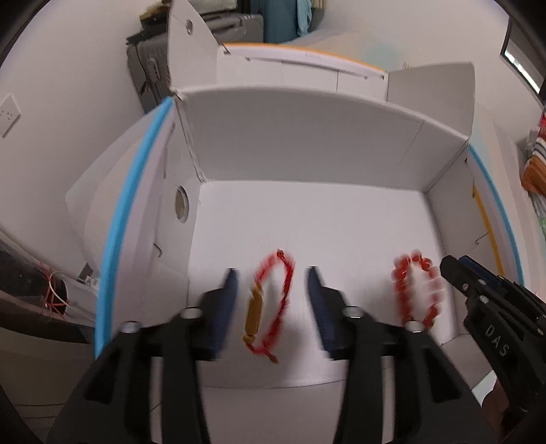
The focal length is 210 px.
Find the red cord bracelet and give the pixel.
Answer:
(270,301)

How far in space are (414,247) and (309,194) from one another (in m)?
0.149

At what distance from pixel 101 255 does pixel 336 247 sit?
295 mm

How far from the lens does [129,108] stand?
21.31 inches

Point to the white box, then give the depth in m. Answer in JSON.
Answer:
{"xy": [307, 137], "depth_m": 0.184}

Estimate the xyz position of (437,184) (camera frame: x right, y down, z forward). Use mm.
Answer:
(241, -57, 228)

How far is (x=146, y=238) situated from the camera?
0.354ft

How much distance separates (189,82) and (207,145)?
7.2cm

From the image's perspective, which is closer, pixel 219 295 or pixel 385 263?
pixel 219 295

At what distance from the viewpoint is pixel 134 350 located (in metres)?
0.053

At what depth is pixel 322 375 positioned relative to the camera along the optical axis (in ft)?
0.503

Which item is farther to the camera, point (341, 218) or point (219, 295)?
point (341, 218)

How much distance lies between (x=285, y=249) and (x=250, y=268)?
0.040 metres

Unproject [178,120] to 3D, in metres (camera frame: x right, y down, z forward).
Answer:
(-0.078, -0.088, 0.150)

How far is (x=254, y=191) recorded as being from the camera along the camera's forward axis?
0.234m

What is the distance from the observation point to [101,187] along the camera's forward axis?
8.76 inches

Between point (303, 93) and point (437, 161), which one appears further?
point (437, 161)

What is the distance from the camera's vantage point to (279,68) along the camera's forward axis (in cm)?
30.0

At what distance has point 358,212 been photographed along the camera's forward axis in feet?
0.759
